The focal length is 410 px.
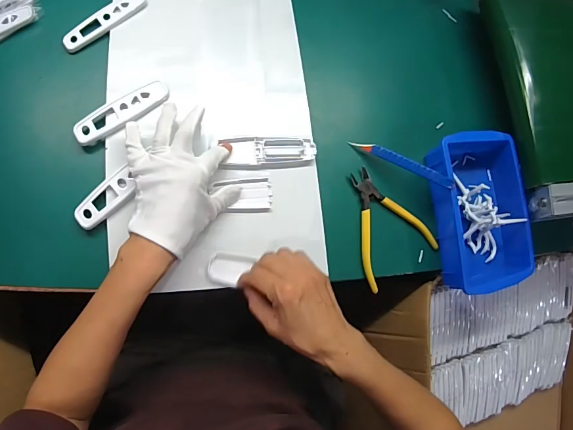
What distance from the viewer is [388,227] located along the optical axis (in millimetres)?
501

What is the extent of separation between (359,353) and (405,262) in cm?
16.5

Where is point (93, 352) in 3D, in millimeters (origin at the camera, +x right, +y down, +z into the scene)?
(-177, 131, 331)

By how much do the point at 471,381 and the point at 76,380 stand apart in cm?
56.1

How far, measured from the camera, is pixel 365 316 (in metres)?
0.607

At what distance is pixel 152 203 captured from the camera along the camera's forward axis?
37.5 centimetres

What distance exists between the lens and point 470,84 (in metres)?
0.568

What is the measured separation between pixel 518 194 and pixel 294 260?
338 millimetres

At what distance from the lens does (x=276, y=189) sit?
46.8 centimetres

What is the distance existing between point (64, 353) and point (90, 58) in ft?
1.149

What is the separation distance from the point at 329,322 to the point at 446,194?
0.226 m

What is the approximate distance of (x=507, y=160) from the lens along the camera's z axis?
0.521 metres

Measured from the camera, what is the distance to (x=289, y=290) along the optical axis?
370 mm

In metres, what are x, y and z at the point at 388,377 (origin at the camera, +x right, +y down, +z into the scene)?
(0.105, 0.165, 0.378)

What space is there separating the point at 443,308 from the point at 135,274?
43.3 centimetres

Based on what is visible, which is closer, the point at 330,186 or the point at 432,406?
the point at 432,406

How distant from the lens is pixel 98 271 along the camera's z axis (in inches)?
16.44

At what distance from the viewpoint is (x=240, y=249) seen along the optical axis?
0.445 m

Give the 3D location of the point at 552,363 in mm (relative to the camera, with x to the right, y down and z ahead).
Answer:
(515, 292, 615)
